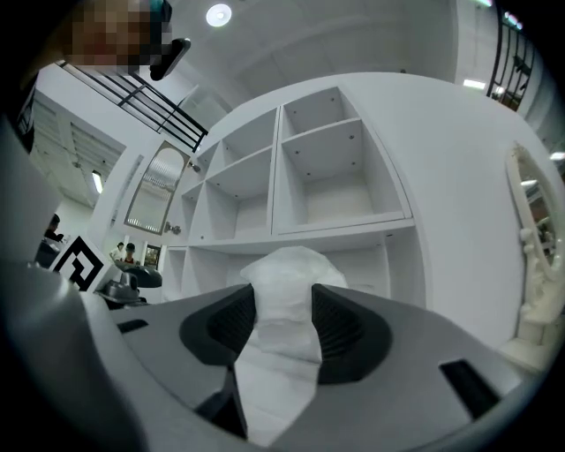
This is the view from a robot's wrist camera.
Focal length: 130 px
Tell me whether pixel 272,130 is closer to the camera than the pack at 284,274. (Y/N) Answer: N.
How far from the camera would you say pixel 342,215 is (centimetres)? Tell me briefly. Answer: The photo places pixel 342,215 at a depth of 48.8 cm.
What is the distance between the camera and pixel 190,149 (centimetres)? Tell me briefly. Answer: The depth at pixel 190,149 is 210.9 cm.
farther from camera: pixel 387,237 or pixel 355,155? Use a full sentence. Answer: Comparing pixel 355,155 and pixel 387,237, the more distant object is pixel 355,155.
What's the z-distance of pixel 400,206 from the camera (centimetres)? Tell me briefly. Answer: The depth at pixel 400,206 is 20.3 cm.
